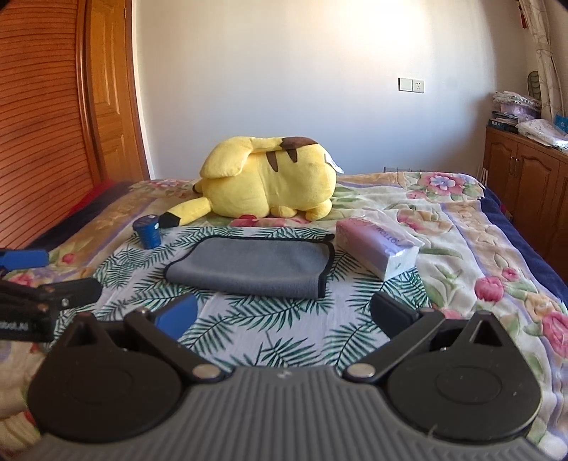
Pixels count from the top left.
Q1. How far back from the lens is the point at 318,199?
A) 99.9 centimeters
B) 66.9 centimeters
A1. B

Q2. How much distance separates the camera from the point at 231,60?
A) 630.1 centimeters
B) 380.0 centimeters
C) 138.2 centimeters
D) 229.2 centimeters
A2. C

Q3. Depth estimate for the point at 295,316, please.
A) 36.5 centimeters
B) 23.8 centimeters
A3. A

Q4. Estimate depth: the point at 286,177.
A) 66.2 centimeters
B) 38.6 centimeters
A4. A

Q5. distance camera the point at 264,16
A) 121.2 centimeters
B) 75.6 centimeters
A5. A

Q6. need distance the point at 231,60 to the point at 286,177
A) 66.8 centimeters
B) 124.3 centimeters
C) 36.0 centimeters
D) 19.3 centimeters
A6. B

